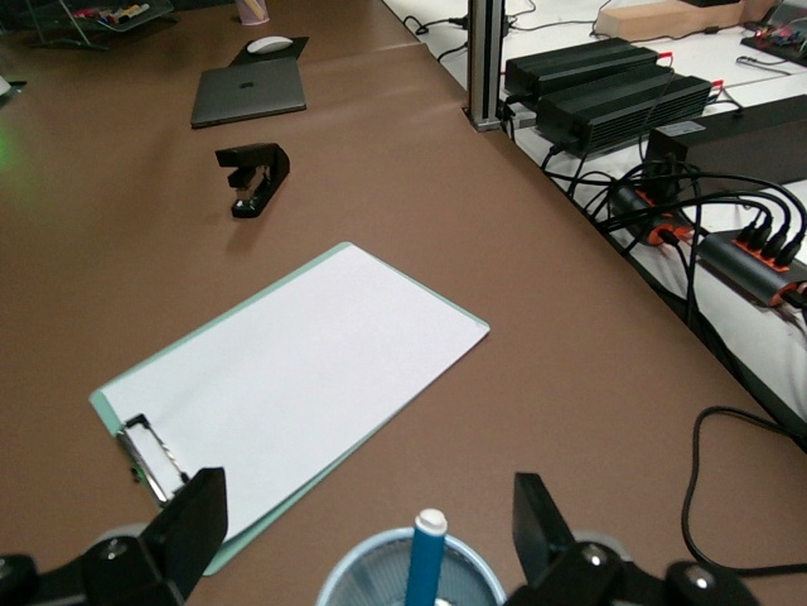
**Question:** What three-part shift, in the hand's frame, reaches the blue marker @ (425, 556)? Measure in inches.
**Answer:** 0.8 to the right, 2.3 down and 1.9 forward

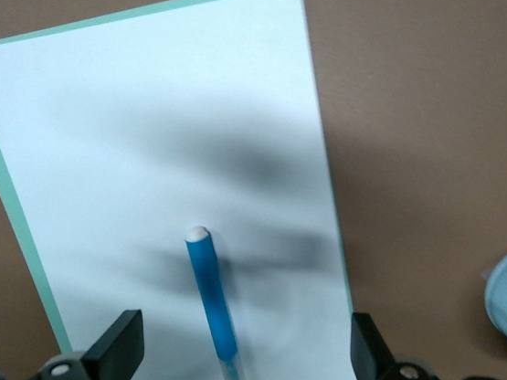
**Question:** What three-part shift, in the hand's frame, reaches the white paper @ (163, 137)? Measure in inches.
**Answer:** 2.4 to the left, 3.4 up and 3.0 forward

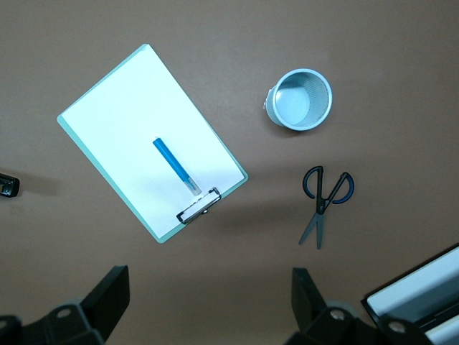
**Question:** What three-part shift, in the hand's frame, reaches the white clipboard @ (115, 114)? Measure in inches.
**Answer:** 7.9 to the left, 5.0 up and 14.4 forward

